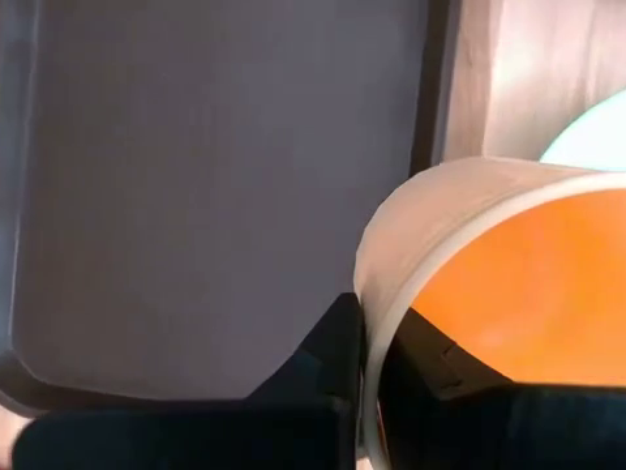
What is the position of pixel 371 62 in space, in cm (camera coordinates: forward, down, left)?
(32.6, -13.4, -4.5)

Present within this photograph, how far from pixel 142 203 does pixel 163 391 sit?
0.15m

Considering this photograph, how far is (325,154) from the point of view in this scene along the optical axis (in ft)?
1.09

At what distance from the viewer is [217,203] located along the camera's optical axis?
340mm

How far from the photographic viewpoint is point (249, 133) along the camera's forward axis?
33.6cm

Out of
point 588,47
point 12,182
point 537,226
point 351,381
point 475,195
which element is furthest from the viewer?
point 12,182

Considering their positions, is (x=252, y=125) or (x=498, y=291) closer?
(x=498, y=291)

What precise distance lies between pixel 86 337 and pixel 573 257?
35.7cm

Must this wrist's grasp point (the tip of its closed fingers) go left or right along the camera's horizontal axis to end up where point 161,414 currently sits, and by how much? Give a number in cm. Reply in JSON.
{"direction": "left", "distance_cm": 2.5}

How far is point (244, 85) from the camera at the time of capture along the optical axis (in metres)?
0.34

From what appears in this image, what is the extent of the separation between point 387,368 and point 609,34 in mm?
360

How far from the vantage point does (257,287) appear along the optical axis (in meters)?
0.34

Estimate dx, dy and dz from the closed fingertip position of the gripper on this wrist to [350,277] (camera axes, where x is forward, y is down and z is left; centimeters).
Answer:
(22.2, 1.4, -1.7)

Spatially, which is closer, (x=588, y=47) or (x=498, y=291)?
(x=498, y=291)

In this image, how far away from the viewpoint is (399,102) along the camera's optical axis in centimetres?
32.5

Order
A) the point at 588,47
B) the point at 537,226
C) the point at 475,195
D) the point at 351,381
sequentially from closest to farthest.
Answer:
1. the point at 351,381
2. the point at 475,195
3. the point at 537,226
4. the point at 588,47

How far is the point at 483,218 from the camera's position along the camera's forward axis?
0.07m

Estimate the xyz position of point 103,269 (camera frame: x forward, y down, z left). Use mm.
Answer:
(349, 29, 172)

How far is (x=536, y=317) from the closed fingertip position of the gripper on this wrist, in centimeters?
7.6

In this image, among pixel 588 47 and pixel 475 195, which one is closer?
pixel 475 195

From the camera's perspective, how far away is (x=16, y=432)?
1.177ft

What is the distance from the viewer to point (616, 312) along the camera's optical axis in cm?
12.4

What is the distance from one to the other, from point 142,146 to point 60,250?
0.11 metres

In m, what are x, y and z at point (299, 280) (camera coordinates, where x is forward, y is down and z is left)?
(0.335, 0.036, 0.011)

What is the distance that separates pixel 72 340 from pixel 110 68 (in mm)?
226

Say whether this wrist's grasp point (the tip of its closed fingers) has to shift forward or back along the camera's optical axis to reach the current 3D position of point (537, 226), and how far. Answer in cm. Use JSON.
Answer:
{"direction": "forward", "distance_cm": 2.6}

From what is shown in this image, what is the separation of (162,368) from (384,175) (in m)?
0.24
